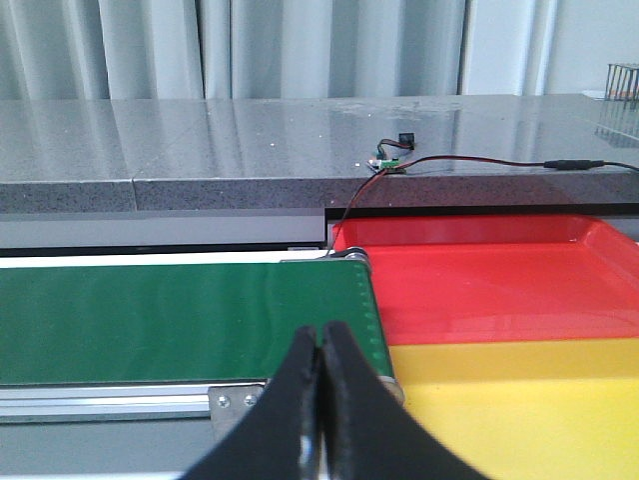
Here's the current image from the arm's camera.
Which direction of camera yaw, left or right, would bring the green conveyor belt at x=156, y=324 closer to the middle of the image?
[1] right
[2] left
2
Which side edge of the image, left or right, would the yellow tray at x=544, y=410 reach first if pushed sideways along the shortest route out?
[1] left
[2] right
2
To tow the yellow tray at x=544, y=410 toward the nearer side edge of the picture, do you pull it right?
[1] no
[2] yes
2
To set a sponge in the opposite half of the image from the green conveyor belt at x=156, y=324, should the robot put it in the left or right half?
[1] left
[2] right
2
